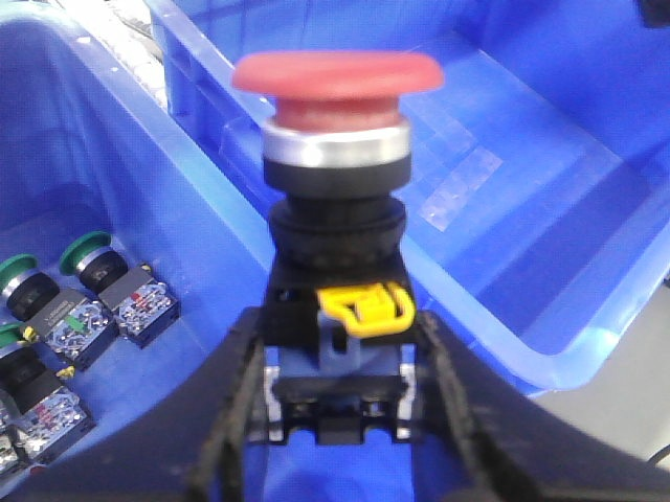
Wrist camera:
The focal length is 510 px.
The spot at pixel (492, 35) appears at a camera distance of 24.2 inches.
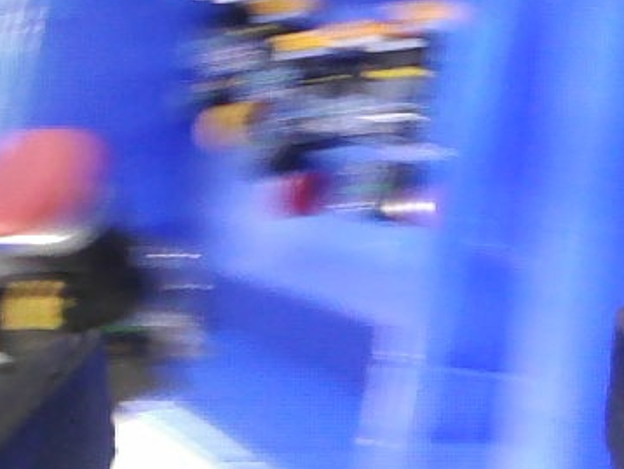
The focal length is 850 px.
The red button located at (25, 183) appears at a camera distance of 9.0 inches.
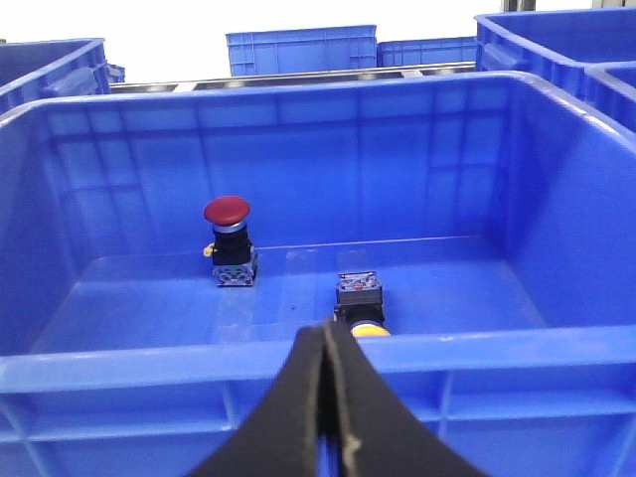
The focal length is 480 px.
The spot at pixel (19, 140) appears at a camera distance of 14.5 inches.
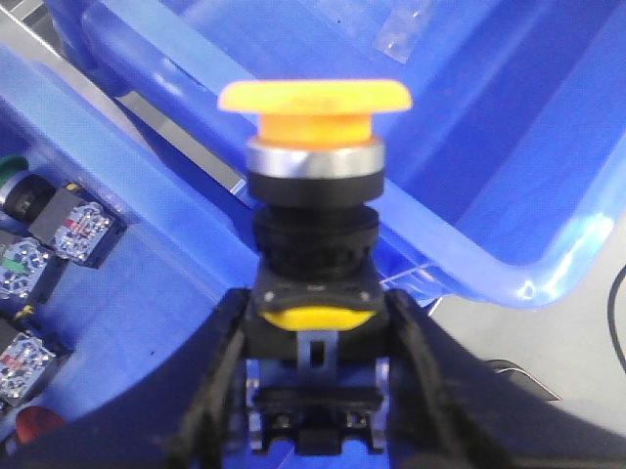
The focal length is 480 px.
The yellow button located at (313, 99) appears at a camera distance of 3.6 inches.
